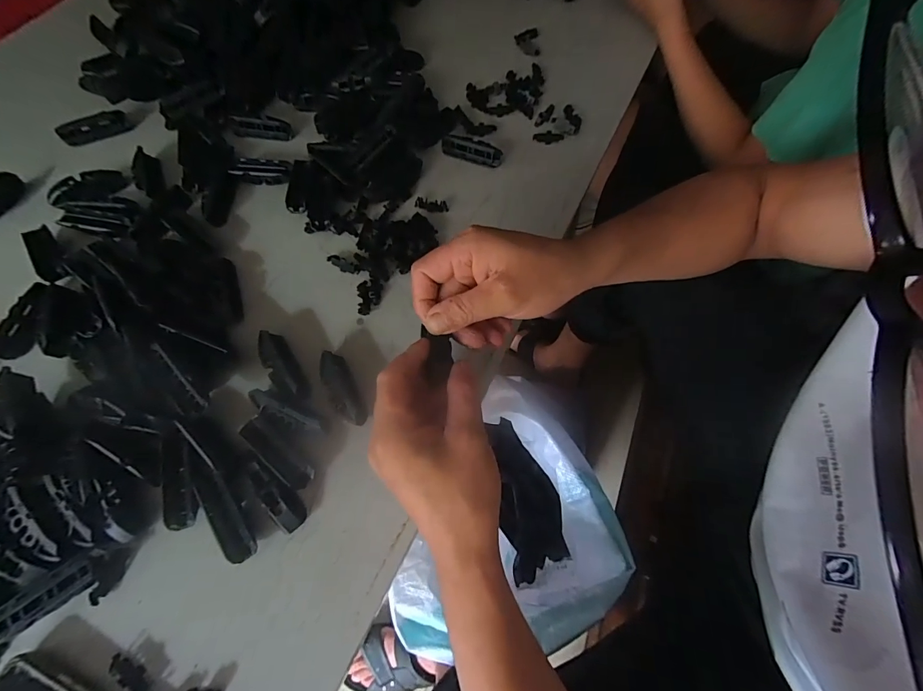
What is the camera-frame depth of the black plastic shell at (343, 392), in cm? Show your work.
Edges: (325, 350), (358, 425)
True size across the view ≈ 7.0 cm
Size in the image = √((358 − 325)² + (425 − 350)²) = 82 px
Focal length ≈ 400 px
Depth = focal length × true size / size in the image = 400 × 7.0 / 82 = 34.1 cm
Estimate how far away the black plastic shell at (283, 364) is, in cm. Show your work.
Edges: (261, 330), (299, 398)
True size across the view ≈ 6.9 cm
Size in the image = √((299 − 261)² + (398 − 330)²) = 78 px
Depth = focal length × true size / size in the image = 400 × 6.9 / 78 = 35.4 cm
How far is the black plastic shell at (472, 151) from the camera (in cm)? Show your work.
Edges: (441, 141), (503, 158)
True size across the view ≈ 7.4 cm
Size in the image = √((503 − 441)² + (158 − 141)²) = 64 px
Depth = focal length × true size / size in the image = 400 × 7.4 / 64 = 46.2 cm
